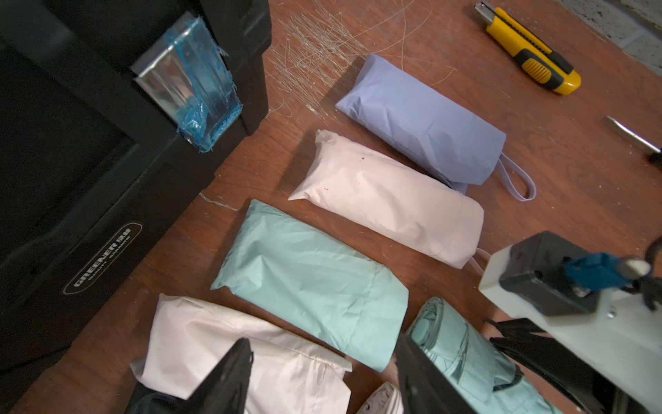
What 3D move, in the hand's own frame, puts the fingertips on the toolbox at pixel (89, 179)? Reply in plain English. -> Expressed in the hand's own frame, the displacement to the toolbox at pixel (89, 179) is 0.13 m left, 0.05 m up and 0.06 m forward.
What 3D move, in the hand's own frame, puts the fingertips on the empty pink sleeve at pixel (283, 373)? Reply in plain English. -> Expressed in the hand's own frame, the displacement to the empty pink sleeve at pixel (283, 373) is 0.03 m left, 0.10 m down and 0.05 m forward.
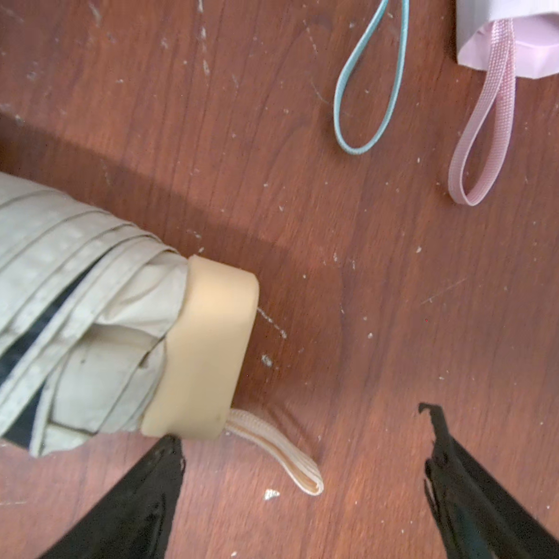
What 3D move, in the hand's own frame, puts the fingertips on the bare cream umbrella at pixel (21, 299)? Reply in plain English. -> Expressed in the hand's own frame, the displacement to the bare cream umbrella at pixel (21, 299) is 0.07 m left, 0.05 m up and 0.00 m back.
